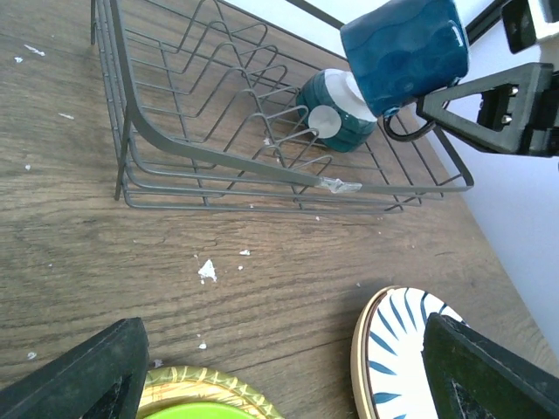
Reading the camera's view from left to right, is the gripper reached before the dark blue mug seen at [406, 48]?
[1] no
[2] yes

2

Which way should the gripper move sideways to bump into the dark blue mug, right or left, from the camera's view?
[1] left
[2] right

2

